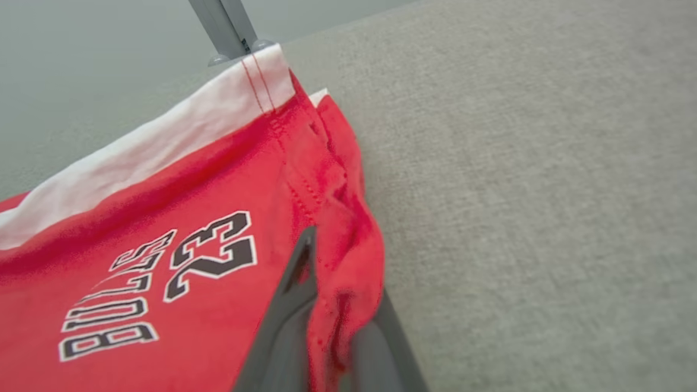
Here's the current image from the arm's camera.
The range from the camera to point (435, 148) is 15 centimetres.
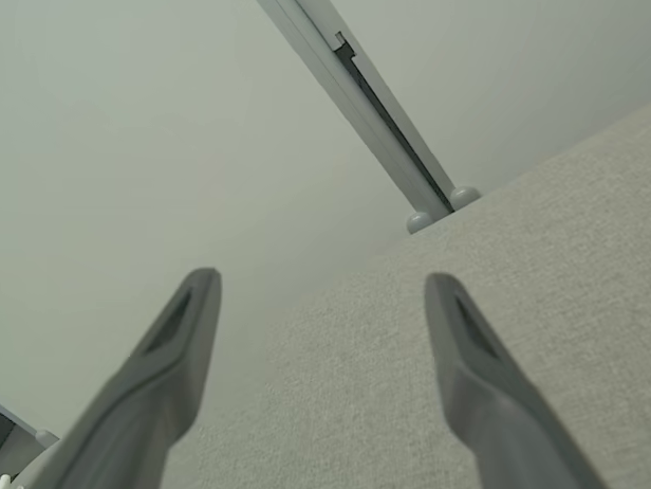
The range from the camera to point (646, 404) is 19 centimetres.
